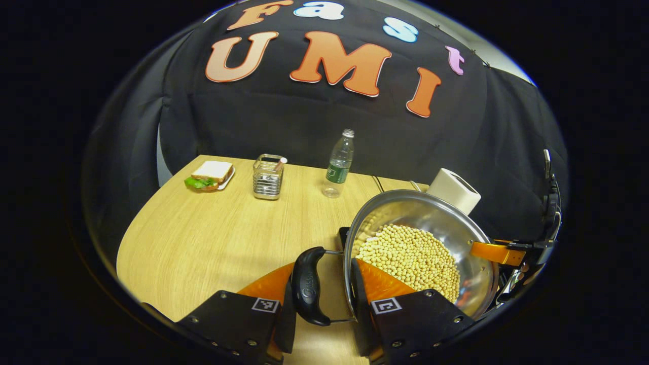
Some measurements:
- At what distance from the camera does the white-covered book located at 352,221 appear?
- white-covered book not visible
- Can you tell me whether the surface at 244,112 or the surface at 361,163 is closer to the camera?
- the surface at 244,112
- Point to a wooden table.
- 203,238
